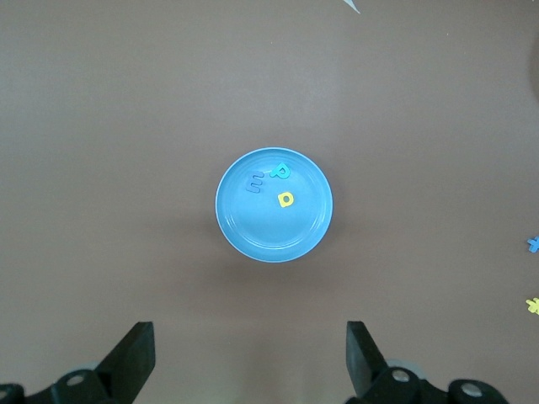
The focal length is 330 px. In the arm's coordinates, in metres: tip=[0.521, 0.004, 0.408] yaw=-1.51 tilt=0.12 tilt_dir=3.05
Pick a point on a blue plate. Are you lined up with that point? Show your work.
Blue plate: at (274, 201)
Going straight down, the gripper lands at: (270, 193)
Error right in the image ≈ 0.006 m
Error up in the image ≈ -0.013 m
Image right, in the arm's axes = (cos(yaw), sin(yaw)) = (cos(-1.51), sin(-1.51)) = (0.061, -0.998)
Image up, in the arm's axes = (-sin(yaw), cos(yaw)) = (0.998, 0.061)
Move = error right * image right + error up * image up = 0.006 * (0.061, -0.998) + (-0.013) * (0.998, 0.061) = (-0.013, -0.007) m
New position = tip + move = (0.521, 0.004) + (-0.013, -0.007) = (0.508, -0.003) m
Length of the move = sqrt((-0.013)^2 + (-0.007)^2) = 0.015 m
Lined up (within 0.02 m)? 0.015 < 0.02, so yes
